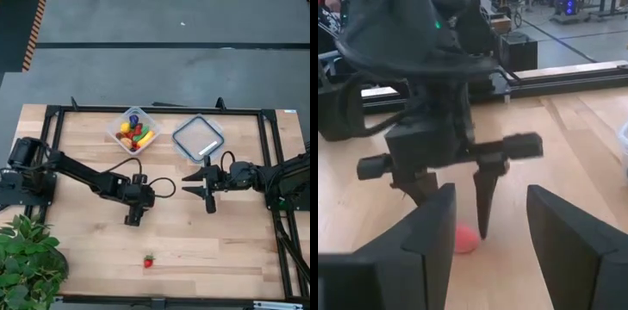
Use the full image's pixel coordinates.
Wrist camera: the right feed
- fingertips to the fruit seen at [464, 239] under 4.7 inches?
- nope
